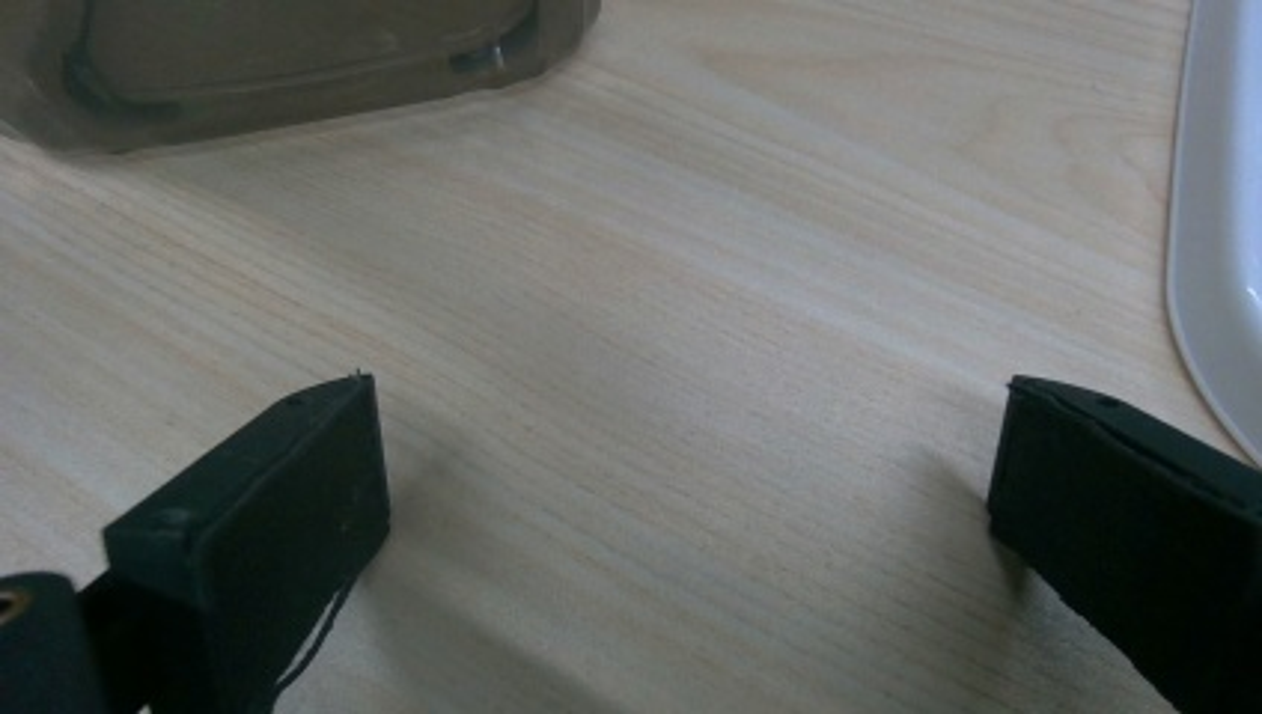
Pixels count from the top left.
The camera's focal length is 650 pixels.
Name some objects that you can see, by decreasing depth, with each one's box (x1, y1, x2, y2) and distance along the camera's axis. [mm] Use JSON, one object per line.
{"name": "brown plastic tray", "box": [0, 0, 598, 152], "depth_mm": 137}
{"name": "white plastic tray", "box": [1167, 0, 1262, 464], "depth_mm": 121}

